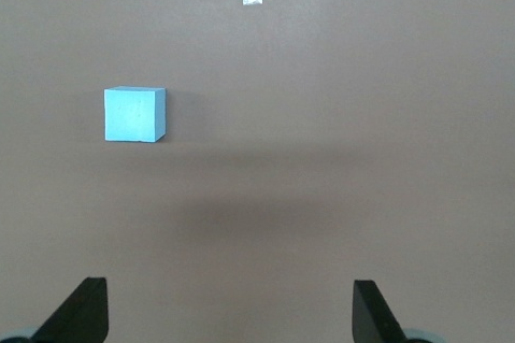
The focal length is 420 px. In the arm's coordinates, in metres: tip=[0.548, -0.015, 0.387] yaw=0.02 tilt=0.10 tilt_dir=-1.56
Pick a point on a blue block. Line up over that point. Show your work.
Blue block: pixel (133, 110)
Where the gripper would land: (250, 122)
Error right in the image ≈ -0.136 m
Error up in the image ≈ 0.027 m
Image right, in the arm's axes = (cos(yaw), sin(yaw)) = (cos(0.02), sin(0.02)) = (1.000, 0.020)
Image up, in the arm's axes = (-sin(yaw), cos(yaw)) = (-0.020, 1.000)
Move = error right * image right + error up * image up = -0.136 * (1.000, 0.020) + 0.027 * (-0.020, 1.000) = (-0.137, 0.024) m
Target = tip + move = (0.548, -0.015) + (-0.137, 0.024) = (0.411, 0.009) m
Length of the move = sqrt((-0.137)^2 + 0.024^2) = 0.139 m
Lined up already (within 0.02 m)? 0.139 >= 0.02, so no
